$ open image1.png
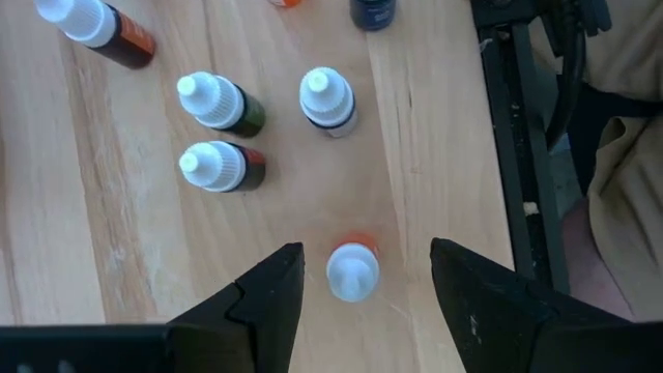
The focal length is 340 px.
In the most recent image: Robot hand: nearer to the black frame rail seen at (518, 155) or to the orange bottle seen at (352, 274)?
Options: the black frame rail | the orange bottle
the orange bottle
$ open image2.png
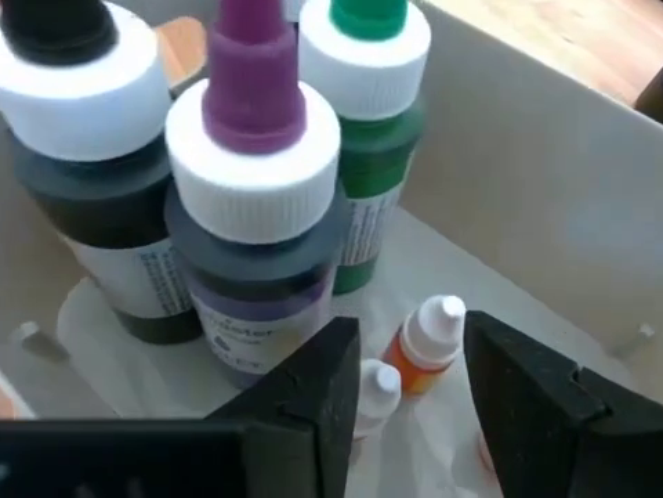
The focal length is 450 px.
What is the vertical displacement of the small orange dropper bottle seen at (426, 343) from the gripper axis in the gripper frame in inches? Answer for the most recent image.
0.4 inches down
